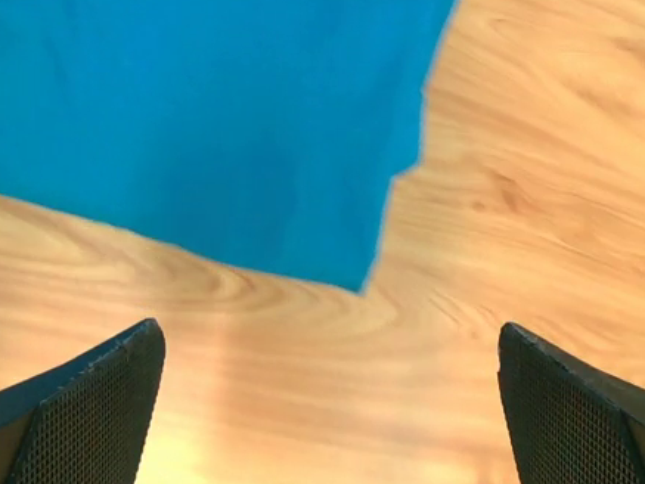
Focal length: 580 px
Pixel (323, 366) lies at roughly 32 centimetres from the camera.
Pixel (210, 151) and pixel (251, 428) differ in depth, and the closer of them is pixel (210, 151).
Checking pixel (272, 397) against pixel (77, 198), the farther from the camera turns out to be pixel (272, 397).
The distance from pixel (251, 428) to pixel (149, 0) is 22 centimetres.
